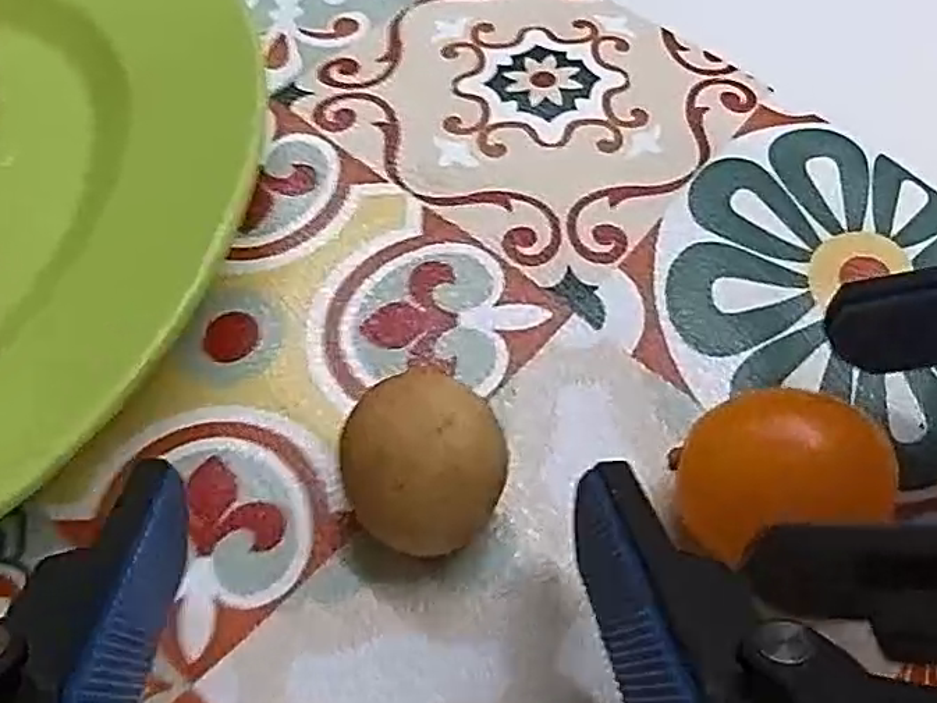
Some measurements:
The loose tan round fruit seen at (422, 460) measures 27 millimetres across.
Weighing the loose orange seen at (788, 474) against the green plate seen at (113, 206) for camera distance, the nearer is the loose orange.
The direct distance between the loose orange seen at (788, 474) and the green plate seen at (113, 206) works out to 137 millimetres.
